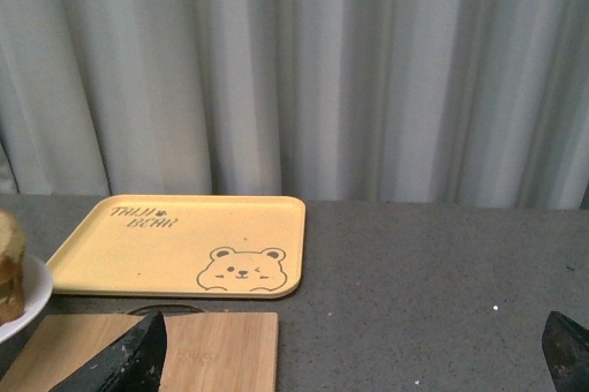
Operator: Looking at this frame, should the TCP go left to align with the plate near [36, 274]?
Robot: Yes
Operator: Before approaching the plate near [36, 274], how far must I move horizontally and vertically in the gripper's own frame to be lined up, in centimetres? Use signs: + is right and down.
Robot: -26.0, 18.6
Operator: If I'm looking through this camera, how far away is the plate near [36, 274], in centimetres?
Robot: 42.3
